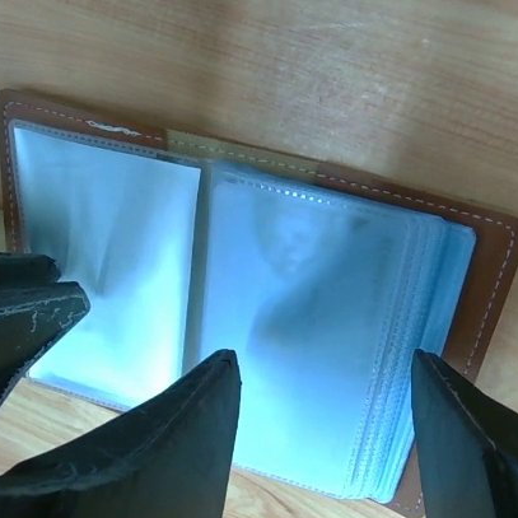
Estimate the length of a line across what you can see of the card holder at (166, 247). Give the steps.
Actual size ≈ 15.7 cm
Opposite edges: (7, 234), (475, 371)
Apparent size = √((475 − 7)² + (371 − 234)²) = 488 px
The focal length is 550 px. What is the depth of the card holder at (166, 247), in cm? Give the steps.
Distance = focal length × actual size / apparent size = 550 × 15.7 / 488 = 17.7 cm
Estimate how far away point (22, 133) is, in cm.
16.2
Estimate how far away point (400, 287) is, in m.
0.144
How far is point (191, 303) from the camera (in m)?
0.165
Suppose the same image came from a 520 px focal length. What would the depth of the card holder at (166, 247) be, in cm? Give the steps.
Distance = focal length × actual size / apparent size = 520 × 15.7 / 488 = 16.7 cm
